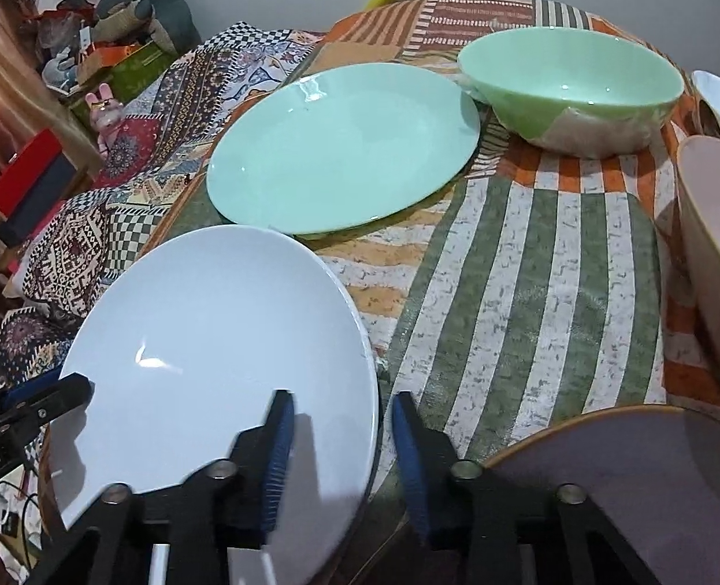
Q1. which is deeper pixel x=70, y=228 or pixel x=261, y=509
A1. Pixel x=70, y=228

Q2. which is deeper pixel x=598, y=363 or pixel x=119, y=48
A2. Pixel x=119, y=48

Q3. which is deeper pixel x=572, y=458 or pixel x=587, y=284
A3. Pixel x=587, y=284

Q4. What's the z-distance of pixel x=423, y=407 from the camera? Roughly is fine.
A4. 12 centimetres

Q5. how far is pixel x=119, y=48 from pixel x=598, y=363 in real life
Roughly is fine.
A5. 163 centimetres

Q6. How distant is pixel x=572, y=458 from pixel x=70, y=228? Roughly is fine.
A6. 76 centimetres

